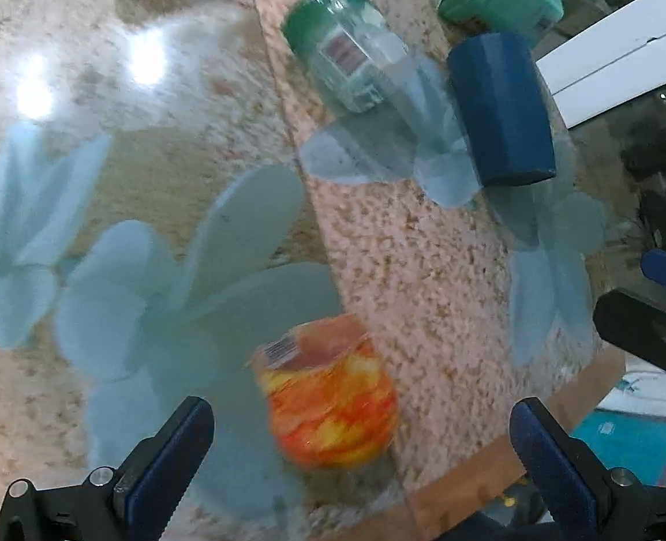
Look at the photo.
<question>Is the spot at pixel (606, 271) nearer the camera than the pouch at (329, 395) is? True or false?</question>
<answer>False</answer>
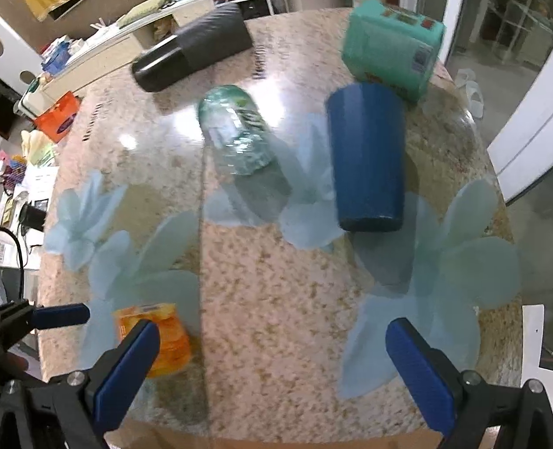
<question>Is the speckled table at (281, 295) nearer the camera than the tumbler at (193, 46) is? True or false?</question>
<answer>True</answer>
